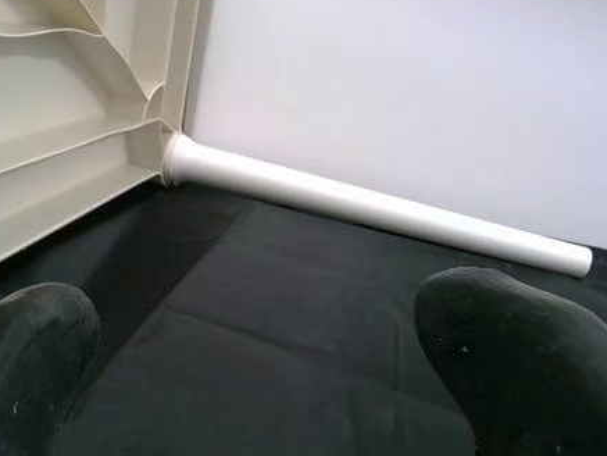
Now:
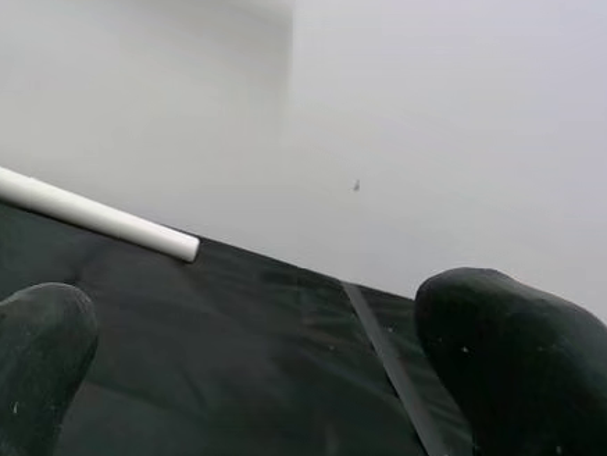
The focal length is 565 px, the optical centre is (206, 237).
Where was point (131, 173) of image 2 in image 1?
[473, 173]
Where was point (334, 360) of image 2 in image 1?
out of view
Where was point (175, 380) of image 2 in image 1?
out of view
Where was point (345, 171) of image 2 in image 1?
out of view
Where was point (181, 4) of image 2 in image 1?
out of view
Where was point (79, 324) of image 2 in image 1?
on the gripper
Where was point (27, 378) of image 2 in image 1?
on the gripper
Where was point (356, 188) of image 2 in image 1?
out of view
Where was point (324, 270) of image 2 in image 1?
out of view
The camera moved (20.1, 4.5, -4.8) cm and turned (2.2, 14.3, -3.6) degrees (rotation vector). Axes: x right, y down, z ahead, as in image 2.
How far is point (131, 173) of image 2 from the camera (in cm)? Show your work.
Same point in image 1: (473, 173)
Lens distortion: small
With the camera's turn undone = (473, 173) rotated by (-2.2, -14.3, 3.6) degrees = (318, 210)
Shift in x = 318 - 131 = 187 px
Pixels from centre = 318 - 206 = 112 px
Depth = (focal length * move right - pixels from centre * move ahead) / shift = (565 * 20.1 - 112 * (-4.8)) / 187 = (11356.5 - (-537.6)) / 187 = 11894.1 / 187 = 63.6 cm
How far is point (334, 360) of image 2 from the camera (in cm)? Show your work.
Same point in image 1: out of view, so can't triangulate
Estimated depth: about 43.9 cm
